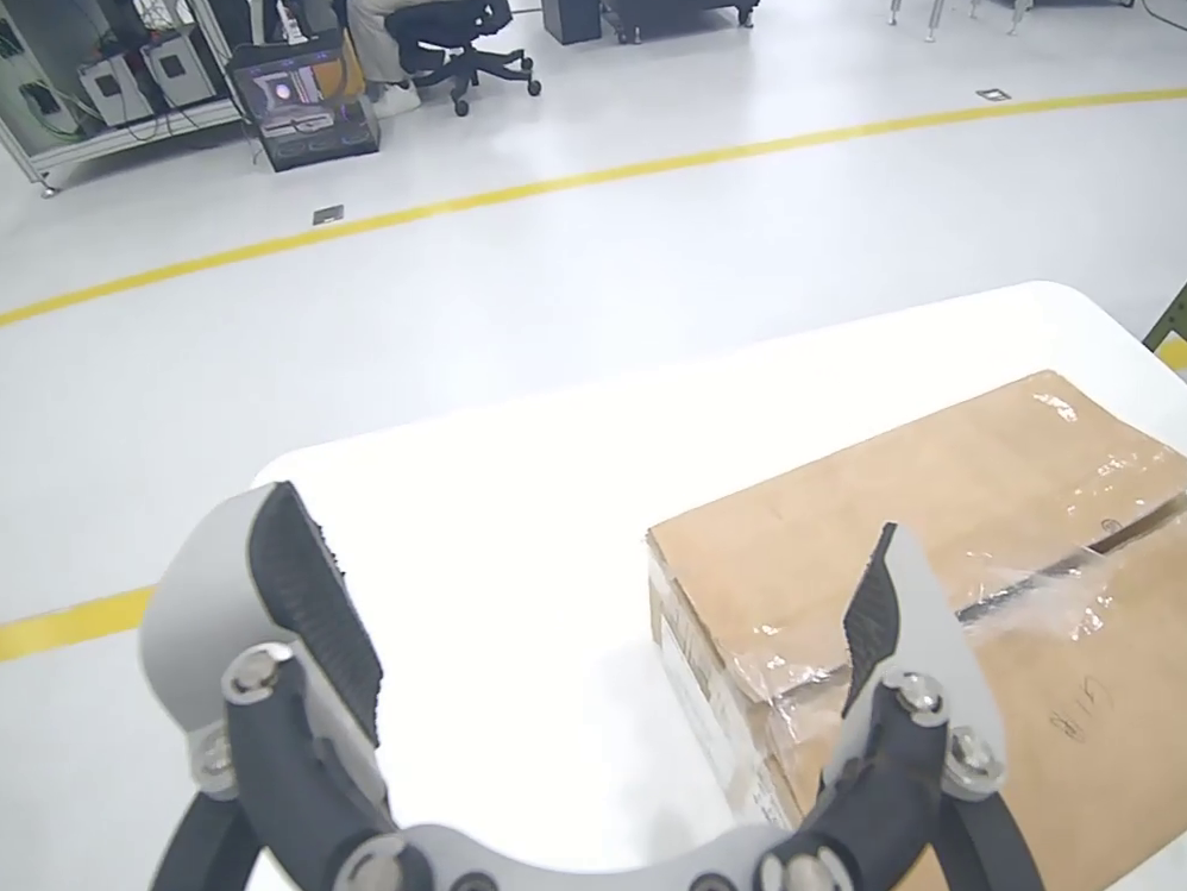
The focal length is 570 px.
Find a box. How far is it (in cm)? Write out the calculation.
Position in the image: (1147, 664)
Edge pixels: (897, 429), (1115, 879)
Span in pixels = √((1115 - 897)² + (879 - 429)²) = 500 px
Real span ≈ 24.8 cm
Distance = focal length · real span / span in pixels = 570 · 24.8 / 500 = 28.3 cm
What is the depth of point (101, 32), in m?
2.455
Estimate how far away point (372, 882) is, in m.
0.060
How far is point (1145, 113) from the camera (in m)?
2.294
